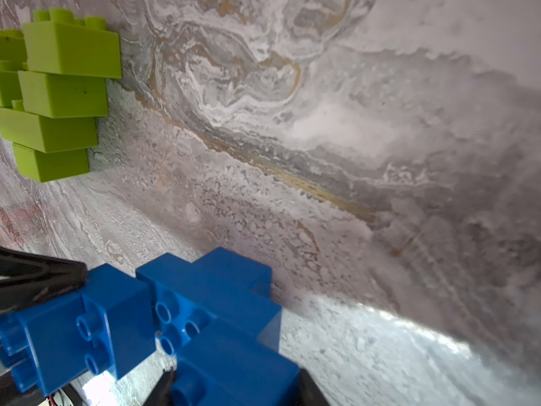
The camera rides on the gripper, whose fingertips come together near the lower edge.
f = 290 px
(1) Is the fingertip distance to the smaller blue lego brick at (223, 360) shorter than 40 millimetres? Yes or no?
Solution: Yes.
